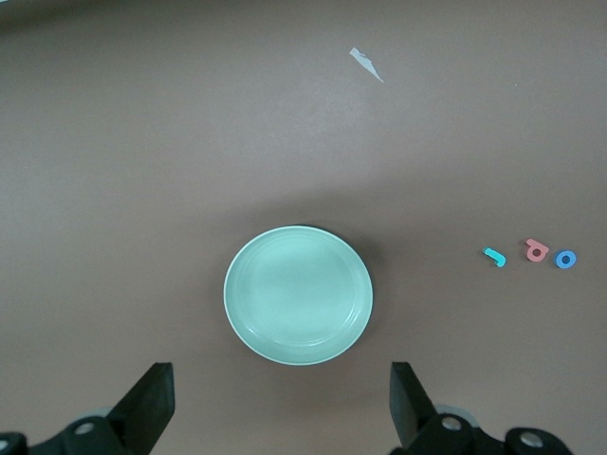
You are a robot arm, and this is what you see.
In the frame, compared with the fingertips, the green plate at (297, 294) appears higher.
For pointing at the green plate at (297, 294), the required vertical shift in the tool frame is down.
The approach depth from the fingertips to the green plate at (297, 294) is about 33.5 centimeters.
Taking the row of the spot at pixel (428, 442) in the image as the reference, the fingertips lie above it.
